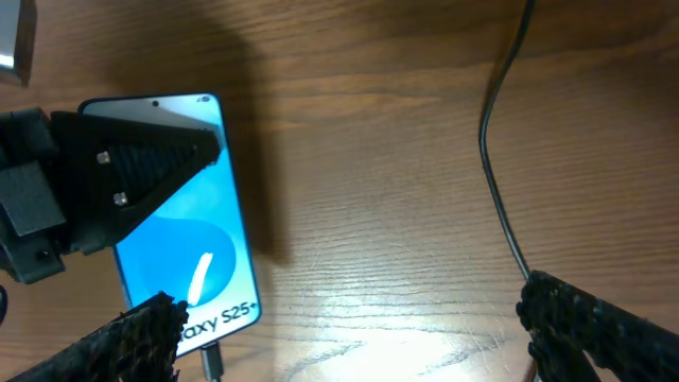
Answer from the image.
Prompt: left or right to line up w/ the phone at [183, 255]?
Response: left

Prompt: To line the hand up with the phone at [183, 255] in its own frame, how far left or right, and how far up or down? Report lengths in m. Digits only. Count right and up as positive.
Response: [-0.095, -0.054]

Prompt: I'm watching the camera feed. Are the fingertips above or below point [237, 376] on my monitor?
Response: above

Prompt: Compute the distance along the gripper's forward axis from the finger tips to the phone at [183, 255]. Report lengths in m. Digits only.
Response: 0.103

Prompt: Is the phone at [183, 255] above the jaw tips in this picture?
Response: yes

